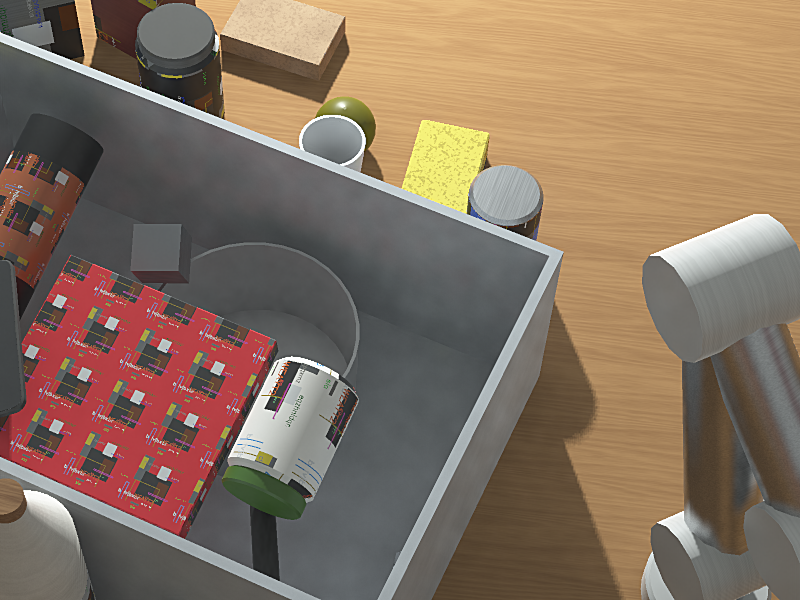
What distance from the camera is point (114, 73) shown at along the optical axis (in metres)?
1.932

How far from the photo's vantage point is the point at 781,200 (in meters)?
1.868

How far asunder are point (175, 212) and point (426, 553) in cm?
50.2

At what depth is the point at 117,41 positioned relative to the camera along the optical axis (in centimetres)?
193.9

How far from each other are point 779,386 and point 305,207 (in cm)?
52.3

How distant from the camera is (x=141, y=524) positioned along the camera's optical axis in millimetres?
1399

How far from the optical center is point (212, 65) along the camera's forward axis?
1797 mm

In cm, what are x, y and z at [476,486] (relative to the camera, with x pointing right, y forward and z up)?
(7.0, 160.4, -17.1)

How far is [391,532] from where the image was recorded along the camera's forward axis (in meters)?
1.640

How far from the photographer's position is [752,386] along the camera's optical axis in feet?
4.391

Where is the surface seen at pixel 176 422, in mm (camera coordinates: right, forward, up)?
(-196, 1536, -108)

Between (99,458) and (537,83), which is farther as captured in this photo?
(537,83)

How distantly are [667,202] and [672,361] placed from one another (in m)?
0.197

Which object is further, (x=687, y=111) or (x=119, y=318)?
(x=687, y=111)

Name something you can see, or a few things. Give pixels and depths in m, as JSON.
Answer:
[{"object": "block", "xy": [161, 253], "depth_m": 1.607}, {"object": "jar", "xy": [181, 57], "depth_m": 1.765}]

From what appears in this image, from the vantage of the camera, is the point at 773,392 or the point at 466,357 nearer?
the point at 773,392

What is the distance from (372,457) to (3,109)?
1.681 feet

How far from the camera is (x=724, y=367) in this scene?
1.342 metres
